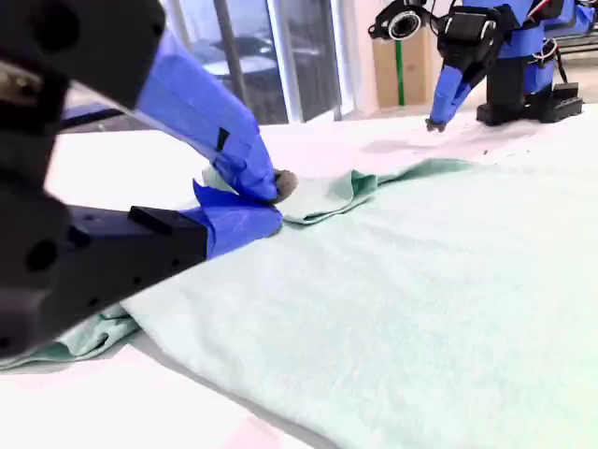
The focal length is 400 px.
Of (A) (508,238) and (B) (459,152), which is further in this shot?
(B) (459,152)

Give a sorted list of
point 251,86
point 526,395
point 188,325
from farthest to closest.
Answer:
point 251,86 → point 188,325 → point 526,395

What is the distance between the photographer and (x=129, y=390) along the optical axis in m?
0.164

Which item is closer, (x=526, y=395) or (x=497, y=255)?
(x=526, y=395)

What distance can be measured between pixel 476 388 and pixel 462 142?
0.303 meters

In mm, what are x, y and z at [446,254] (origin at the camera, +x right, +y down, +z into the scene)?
(66, 22, 209)

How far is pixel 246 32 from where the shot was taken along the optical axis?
2.340 meters

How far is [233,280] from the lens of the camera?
0.228 metres

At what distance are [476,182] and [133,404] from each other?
0.239 meters

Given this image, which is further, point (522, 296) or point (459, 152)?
point (459, 152)

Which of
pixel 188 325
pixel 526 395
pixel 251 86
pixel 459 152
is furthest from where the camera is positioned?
pixel 251 86

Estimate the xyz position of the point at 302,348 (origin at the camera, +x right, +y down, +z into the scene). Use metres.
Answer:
(-0.007, 0.060, 0.168)

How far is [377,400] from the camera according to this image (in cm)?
13.8

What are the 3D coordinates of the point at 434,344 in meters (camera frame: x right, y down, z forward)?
(0.045, 0.054, 0.157)

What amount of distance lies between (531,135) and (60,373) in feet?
1.243

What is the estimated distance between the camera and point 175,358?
0.175 meters

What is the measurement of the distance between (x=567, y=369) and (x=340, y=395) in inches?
2.99

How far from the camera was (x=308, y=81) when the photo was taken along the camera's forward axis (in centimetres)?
261.1

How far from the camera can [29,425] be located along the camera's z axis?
153 millimetres

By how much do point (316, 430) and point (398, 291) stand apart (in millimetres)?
80

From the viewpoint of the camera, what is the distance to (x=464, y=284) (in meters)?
0.184

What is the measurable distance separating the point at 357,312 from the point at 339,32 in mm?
2718

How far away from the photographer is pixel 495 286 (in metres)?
0.180
